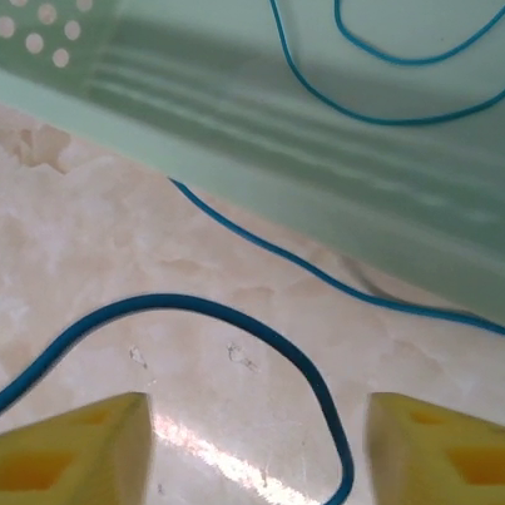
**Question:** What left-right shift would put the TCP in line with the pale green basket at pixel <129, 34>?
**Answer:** Roughly 6.5 centimeters left for the pale green basket at pixel <129, 34>.

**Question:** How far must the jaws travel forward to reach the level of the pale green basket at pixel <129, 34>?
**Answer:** Something like 20.1 centimeters.

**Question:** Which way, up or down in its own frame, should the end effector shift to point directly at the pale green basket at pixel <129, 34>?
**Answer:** To aim directly at the pale green basket at pixel <129, 34>, the end effector must shift, in its own frame, up.

